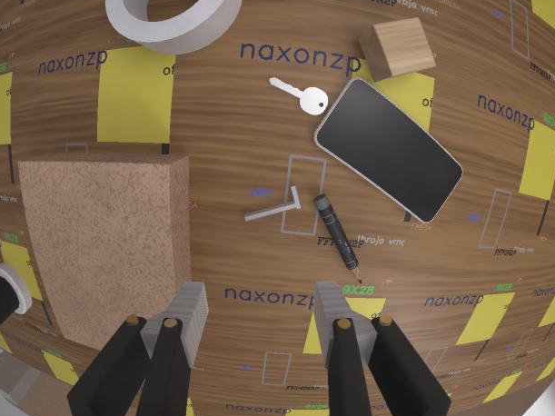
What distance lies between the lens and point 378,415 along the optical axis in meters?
0.38

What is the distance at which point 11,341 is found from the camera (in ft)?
1.15

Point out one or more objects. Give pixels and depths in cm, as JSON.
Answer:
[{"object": "box", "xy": [107, 236], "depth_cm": 20.9}, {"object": "phone", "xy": [388, 149], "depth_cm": 22.9}, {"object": "hex key", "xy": [278, 208], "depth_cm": 24.8}, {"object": "marker", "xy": [337, 234], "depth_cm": 24.9}, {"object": "block", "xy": [396, 49], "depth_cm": 17.1}]

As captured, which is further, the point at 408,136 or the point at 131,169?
the point at 408,136

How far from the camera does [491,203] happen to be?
253 millimetres

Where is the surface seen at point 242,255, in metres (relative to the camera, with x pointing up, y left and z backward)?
(-0.047, 0.034, -0.270)

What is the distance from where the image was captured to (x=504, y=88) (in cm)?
21.1

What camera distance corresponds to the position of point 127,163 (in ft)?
0.62

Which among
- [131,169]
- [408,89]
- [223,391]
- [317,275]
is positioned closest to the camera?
[131,169]

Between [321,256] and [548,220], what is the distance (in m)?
0.35

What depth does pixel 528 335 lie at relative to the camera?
0.34m

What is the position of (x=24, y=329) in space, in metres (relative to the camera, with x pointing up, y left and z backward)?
(-0.231, 0.484, -0.330)

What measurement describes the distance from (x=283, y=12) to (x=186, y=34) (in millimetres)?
90

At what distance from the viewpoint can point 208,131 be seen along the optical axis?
23.2 centimetres

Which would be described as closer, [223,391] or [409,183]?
[409,183]

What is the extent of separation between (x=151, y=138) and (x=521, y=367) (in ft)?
2.66

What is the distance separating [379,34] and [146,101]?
0.21 metres

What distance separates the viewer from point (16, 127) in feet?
0.72
